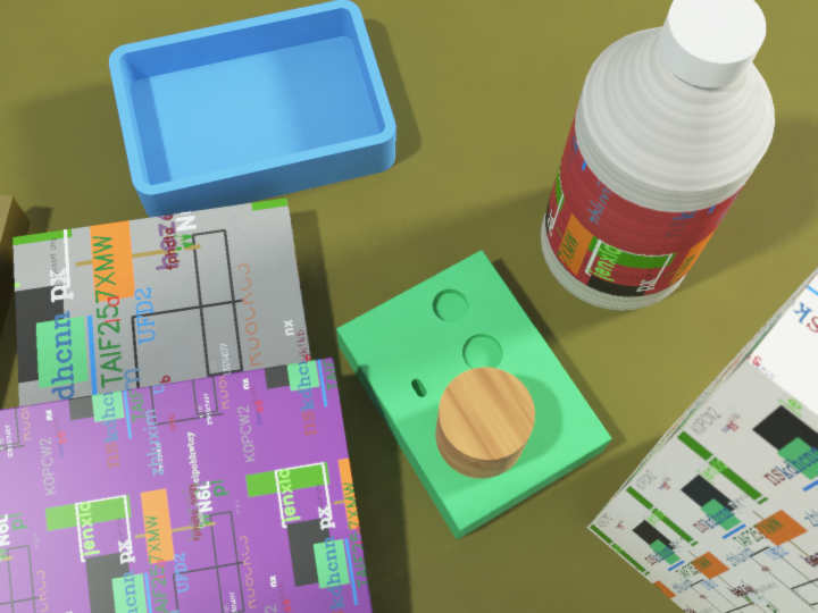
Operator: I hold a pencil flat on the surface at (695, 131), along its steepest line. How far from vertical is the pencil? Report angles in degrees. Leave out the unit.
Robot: 34
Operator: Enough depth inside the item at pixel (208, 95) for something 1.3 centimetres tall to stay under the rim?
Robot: yes
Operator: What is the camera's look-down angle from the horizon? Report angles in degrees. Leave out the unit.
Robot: 68
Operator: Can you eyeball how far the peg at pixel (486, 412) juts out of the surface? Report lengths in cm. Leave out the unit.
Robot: 3.0
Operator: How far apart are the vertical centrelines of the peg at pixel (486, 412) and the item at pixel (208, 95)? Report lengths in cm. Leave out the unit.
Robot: 18.1
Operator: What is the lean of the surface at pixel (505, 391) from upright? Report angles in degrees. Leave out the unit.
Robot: 90
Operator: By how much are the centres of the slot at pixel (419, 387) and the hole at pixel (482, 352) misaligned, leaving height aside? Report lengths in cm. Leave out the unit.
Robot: 3.0
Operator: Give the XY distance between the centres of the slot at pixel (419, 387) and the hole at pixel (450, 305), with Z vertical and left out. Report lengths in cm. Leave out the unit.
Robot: 3.8
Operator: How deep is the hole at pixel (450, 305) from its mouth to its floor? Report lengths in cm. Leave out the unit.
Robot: 0.5
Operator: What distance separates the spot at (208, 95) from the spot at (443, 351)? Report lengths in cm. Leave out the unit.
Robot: 16.9
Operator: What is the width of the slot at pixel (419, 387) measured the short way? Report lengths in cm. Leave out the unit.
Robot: 0.4
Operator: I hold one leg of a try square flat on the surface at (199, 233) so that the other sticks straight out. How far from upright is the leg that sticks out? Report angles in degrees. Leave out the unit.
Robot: 0
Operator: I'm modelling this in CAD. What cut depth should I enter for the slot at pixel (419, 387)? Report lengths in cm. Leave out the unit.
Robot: 0.7
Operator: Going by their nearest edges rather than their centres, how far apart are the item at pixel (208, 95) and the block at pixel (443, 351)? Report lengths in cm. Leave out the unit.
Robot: 6.3
